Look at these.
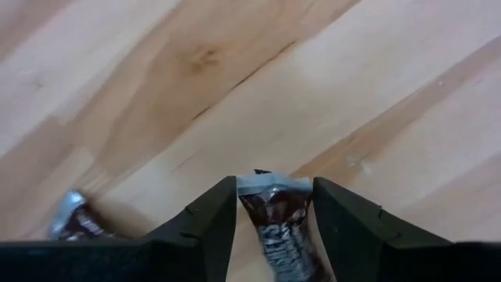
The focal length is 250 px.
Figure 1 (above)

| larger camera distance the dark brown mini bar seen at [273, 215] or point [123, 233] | Point [123, 233] |
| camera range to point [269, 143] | 4.5 inches |
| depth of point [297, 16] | 3.9 inches |
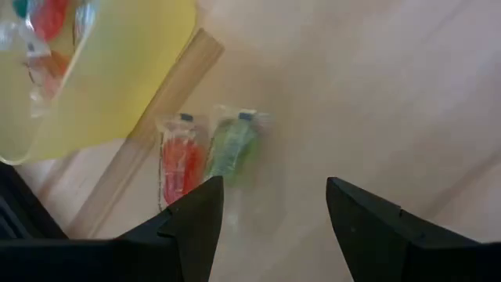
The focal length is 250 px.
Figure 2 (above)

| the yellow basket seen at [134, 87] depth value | 5.9 inches |
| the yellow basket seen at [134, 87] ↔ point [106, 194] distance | 3.7 inches |
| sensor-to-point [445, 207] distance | 4.9 inches |
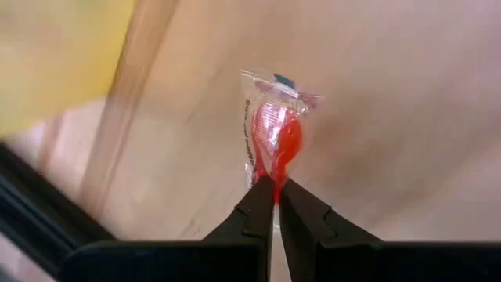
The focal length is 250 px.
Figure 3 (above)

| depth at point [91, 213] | 8.0 inches |
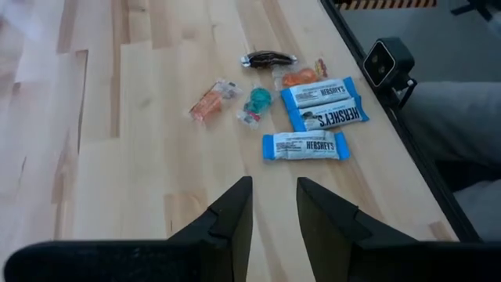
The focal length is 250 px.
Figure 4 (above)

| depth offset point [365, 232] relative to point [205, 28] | -12.4 inches |
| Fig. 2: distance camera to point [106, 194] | 7.6 inches |
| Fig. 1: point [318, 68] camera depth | 4.1 inches |
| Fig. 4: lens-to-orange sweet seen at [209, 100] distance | 12.4 inches |
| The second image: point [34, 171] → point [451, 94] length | 12.1 inches |
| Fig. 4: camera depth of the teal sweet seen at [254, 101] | 12.1 inches |
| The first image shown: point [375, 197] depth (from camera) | 4.7 inches |
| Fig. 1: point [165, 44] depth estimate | 4.1 inches |
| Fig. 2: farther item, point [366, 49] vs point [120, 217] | Point [120, 217] |
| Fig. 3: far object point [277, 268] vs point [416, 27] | Point [277, 268] |
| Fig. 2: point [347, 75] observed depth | 5.2 inches |
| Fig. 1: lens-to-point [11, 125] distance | 4.5 inches |
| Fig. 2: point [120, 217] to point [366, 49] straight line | 7.9 inches |
